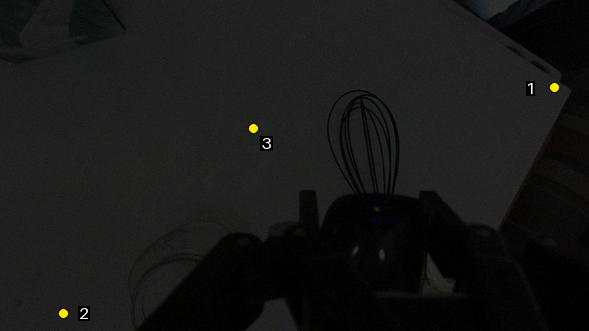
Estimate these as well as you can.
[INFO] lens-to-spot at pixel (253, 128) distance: 39.9 cm
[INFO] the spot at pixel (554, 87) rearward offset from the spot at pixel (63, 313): 5.8 cm
